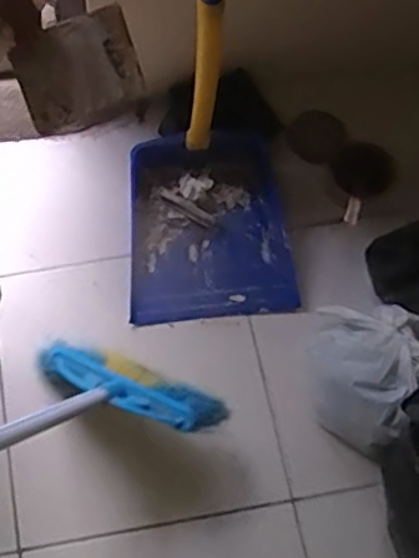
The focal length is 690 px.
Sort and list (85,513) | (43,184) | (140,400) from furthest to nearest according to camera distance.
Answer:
(43,184) > (85,513) > (140,400)

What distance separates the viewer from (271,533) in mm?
1022

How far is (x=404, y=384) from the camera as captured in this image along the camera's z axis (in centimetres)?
99.1

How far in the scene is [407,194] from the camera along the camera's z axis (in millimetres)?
1251

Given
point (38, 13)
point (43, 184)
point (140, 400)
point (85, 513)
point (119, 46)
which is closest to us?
point (38, 13)

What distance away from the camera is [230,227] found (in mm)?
1128

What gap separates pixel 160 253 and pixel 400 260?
14.31 inches

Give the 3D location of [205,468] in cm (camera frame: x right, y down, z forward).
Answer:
(-1.1, 25.8, 101.8)

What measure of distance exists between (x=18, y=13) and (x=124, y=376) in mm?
560

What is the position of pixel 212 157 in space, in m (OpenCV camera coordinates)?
(0.004, -0.197, 1.116)

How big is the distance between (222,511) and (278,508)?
0.255 ft

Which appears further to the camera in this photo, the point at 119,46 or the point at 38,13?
the point at 119,46

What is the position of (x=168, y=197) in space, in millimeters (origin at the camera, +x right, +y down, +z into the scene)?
(-66, -133, 1112)

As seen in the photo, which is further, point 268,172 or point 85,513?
point 268,172

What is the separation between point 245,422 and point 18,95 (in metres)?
0.616

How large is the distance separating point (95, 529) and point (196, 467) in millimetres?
161

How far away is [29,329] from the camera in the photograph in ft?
3.435

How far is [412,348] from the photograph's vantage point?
999 millimetres

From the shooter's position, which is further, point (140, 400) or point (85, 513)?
point (85, 513)

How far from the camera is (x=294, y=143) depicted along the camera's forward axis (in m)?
1.168

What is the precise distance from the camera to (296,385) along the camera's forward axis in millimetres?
1052

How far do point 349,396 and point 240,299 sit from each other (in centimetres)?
21.2

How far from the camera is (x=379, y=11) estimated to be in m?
0.990
